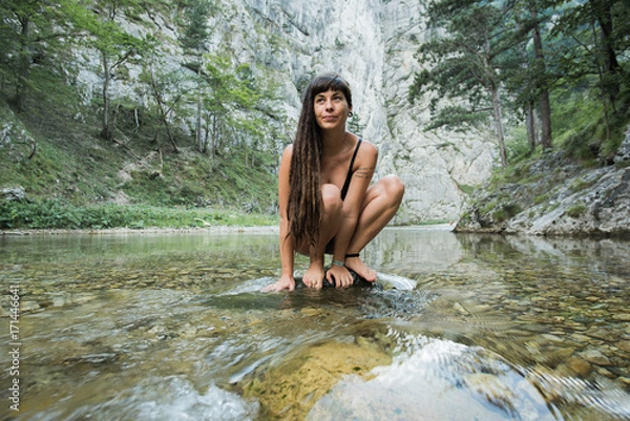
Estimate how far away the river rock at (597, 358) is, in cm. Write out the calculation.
Edge pixels: (584, 350), (609, 365)
Real span: about 7.4 cm
Apparent span = sqrt((609 - 584)^2 + (365 - 350)^2) = 29 px
Focal length: about 310 px
Depth = focal length * real span / apparent span = 310 * 7.4 / 29 = 79.1 cm
